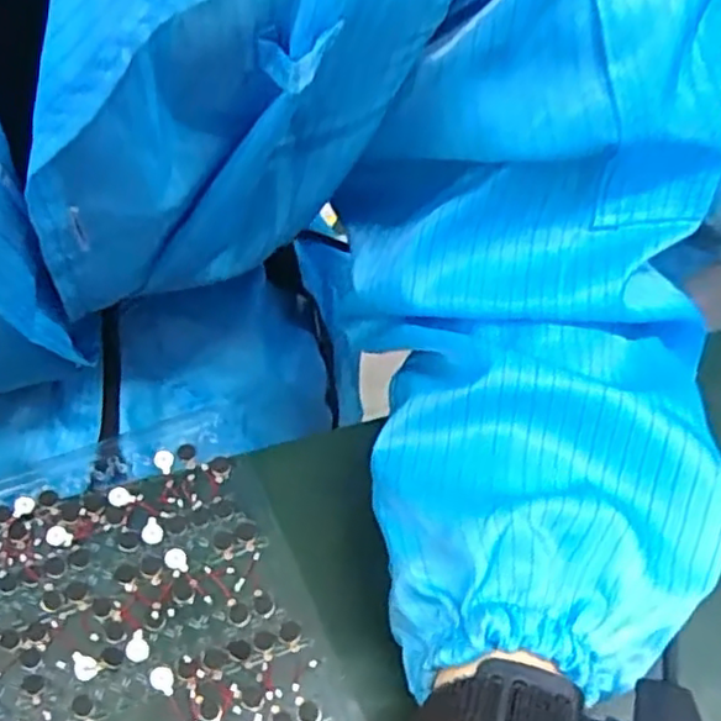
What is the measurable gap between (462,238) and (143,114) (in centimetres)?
14.6

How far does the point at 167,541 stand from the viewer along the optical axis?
0.321m

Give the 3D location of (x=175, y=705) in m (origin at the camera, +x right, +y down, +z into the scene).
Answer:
(-0.074, 0.142, 0.278)

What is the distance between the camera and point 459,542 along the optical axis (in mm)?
267

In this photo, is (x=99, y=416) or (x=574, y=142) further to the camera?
(x=99, y=416)

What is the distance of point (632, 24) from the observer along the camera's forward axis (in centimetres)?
29.8

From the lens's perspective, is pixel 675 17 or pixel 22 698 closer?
pixel 22 698

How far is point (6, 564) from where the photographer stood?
0.302 m

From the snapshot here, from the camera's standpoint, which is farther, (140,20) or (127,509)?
(127,509)

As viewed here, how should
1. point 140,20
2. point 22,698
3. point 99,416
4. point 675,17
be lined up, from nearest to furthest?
point 140,20 → point 22,698 → point 675,17 → point 99,416

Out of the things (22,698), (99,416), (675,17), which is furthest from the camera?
(99,416)

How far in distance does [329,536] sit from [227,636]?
75 millimetres

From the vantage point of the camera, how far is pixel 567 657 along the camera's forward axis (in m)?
0.251

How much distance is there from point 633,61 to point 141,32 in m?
0.165

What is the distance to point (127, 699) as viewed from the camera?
0.276 metres

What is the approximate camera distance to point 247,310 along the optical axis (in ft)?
1.522

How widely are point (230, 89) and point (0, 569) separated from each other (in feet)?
0.702

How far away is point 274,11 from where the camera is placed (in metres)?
0.251

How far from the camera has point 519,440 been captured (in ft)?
0.998

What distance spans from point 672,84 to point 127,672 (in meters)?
0.288

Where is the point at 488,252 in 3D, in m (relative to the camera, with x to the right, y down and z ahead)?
(0.046, -0.038, 0.340)

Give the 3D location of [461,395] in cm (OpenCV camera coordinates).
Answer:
(3.5, 1.7, 30.4)

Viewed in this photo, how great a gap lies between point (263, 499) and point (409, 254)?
12.1 centimetres
